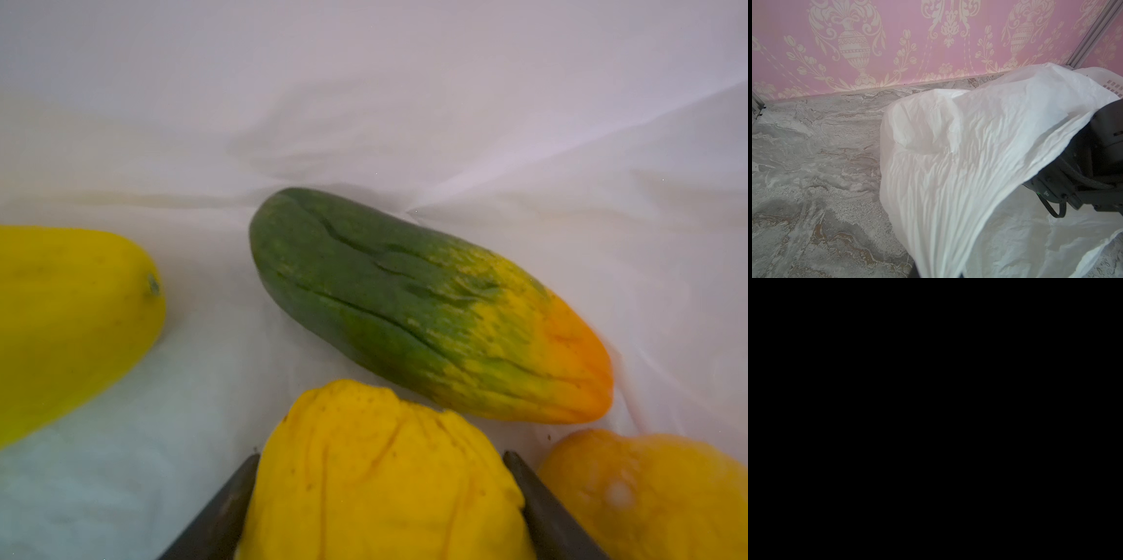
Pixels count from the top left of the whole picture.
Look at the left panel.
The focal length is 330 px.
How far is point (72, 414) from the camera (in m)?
0.104
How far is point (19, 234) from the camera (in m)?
0.084
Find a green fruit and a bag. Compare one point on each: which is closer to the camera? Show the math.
Green fruit: at (391, 300), depth ≈ 9.7 cm
Bag: at (418, 102), depth ≈ 17.3 cm
Compare the depths: 9.7 < 17.3
Closer to the camera: green fruit
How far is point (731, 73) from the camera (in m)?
0.246
